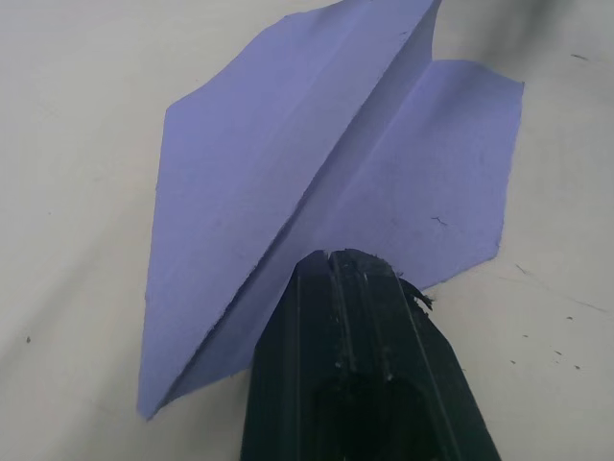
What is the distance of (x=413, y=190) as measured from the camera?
10.7cm

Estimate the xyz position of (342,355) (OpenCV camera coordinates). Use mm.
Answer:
(5, 20, 59)

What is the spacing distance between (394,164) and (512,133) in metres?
0.039

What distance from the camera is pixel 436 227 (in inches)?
4.03

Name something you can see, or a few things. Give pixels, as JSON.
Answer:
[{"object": "paper", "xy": [288, 192]}]

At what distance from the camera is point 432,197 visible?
10.6cm

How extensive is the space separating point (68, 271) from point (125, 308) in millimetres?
24

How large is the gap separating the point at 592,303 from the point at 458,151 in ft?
0.171

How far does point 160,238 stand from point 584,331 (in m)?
0.108

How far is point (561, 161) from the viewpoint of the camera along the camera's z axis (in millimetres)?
112

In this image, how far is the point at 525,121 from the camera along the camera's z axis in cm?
11.8

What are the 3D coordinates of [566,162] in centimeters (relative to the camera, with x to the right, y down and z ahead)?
(7.8, -2.0, 11.1)

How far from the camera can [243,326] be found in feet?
0.275

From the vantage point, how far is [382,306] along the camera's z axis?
0.065 m

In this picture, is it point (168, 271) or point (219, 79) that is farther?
point (219, 79)

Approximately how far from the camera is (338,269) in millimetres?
74

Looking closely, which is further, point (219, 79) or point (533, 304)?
point (219, 79)
